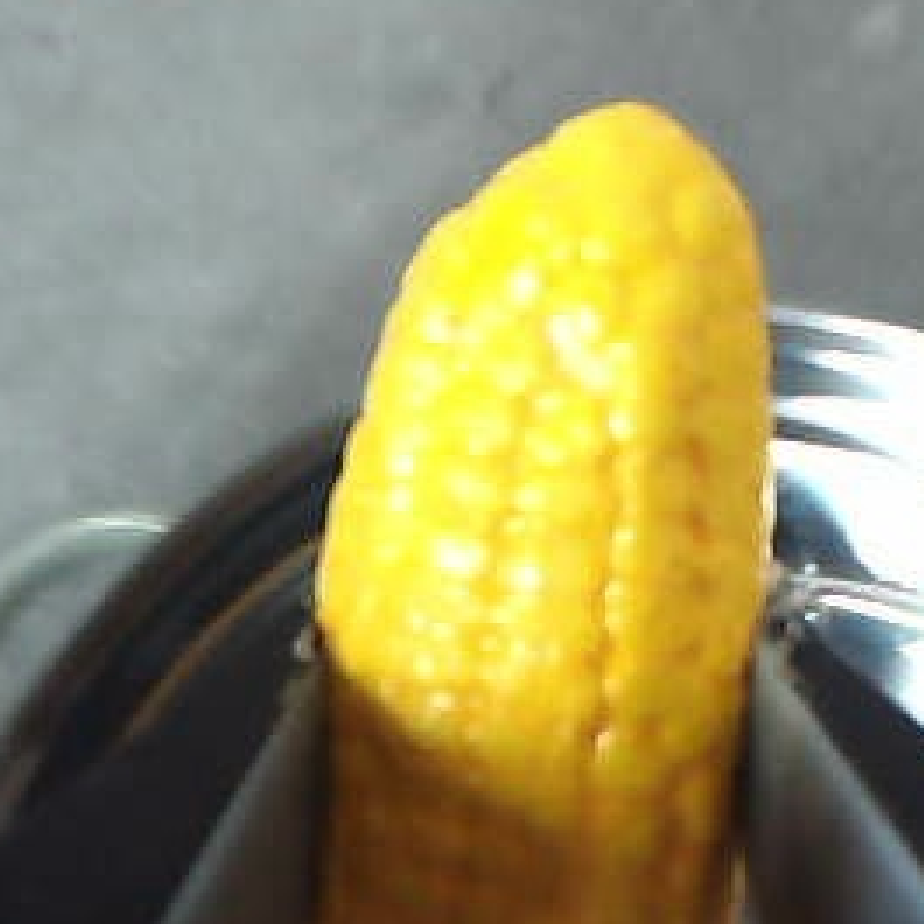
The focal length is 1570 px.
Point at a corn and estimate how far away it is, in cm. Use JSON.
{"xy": [544, 537], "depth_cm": 10.9}
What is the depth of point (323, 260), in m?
0.485
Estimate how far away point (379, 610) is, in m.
0.114
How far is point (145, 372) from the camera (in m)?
0.483
